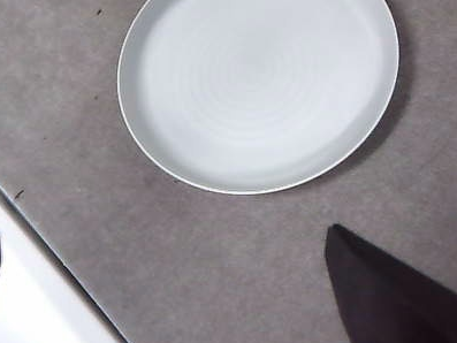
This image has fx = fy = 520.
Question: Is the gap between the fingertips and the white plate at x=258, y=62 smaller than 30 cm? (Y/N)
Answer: Y.

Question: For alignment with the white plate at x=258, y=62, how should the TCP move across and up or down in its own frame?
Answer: Right by 6.5 cm / down by 2.2 cm.

